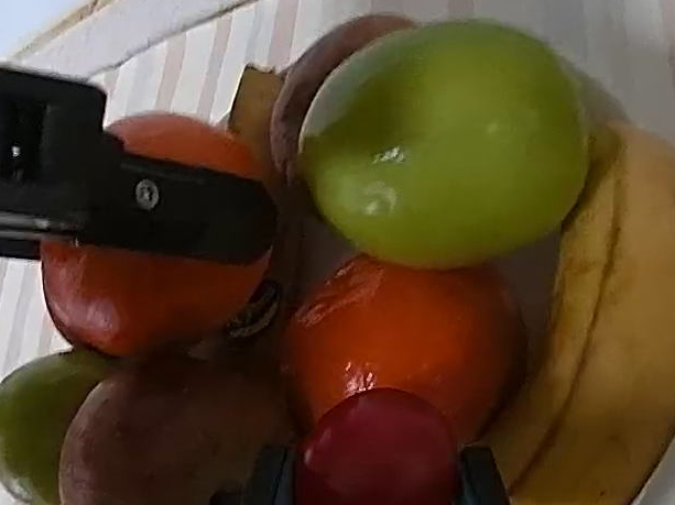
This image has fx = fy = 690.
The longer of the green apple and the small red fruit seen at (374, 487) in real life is the green apple.
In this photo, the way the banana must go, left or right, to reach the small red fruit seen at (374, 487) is left.
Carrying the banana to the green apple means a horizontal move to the left in the frame.
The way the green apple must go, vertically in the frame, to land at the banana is down.
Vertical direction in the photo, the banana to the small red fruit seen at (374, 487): down.
